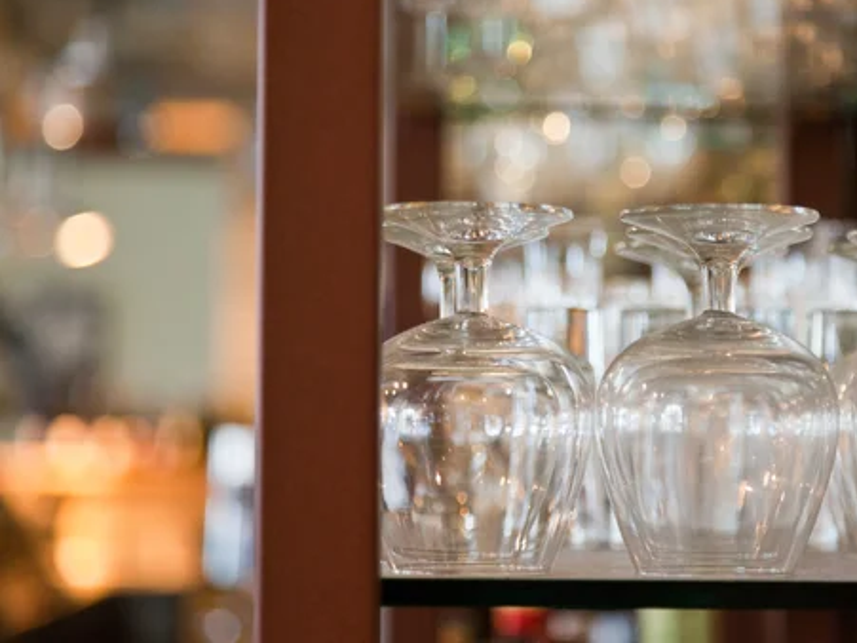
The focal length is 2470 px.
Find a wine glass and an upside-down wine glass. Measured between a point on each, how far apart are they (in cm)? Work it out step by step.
Wine glass: at (719, 417), depth ≈ 90.2 cm
Upside-down wine glass: at (479, 411), depth ≈ 89.8 cm
Difference in the image plane ≈ 8.7 cm
Depth difference = 90.2 - 89.8 = 0.4 cm
Distance = √(difference in the image plane² + depth difference²) = √(8.7² + 0.4²) = 8.7 cm
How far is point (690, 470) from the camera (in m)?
0.91
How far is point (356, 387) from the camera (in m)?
0.80
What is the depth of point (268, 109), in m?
0.80
